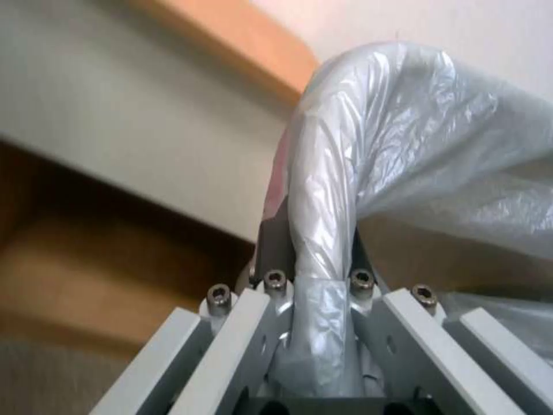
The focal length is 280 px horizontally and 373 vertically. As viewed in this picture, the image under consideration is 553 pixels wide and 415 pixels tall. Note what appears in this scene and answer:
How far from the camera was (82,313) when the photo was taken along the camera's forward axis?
41.9 centimetres

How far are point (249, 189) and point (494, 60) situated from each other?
64.9cm

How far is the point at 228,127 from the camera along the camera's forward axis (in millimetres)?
279

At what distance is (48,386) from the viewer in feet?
1.295

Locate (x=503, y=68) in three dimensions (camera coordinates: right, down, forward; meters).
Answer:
(0.521, -0.241, 0.640)

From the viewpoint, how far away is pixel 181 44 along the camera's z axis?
237 mm

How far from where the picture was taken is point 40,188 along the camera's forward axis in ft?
1.518

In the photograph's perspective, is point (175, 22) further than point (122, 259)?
No

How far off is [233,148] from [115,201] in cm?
39.8

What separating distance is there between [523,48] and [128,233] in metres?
0.897

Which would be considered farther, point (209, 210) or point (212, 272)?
point (212, 272)

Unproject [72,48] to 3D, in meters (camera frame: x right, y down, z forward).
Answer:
(-0.172, -0.101, 0.235)

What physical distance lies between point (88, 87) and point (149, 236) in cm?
34.5

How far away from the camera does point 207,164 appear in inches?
11.71

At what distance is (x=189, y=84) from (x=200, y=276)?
1.219 feet

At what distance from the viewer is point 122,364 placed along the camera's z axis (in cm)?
45.8

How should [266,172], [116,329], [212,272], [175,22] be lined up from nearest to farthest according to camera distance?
[175,22], [266,172], [116,329], [212,272]

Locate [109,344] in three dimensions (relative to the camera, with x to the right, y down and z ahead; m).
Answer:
(-0.260, 0.159, 0.432)

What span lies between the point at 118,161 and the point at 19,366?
0.304 meters

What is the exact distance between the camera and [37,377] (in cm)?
39.5

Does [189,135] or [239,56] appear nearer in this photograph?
[239,56]

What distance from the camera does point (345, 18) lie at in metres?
0.551

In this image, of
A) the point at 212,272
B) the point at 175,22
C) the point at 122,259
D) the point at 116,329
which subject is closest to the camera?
the point at 175,22
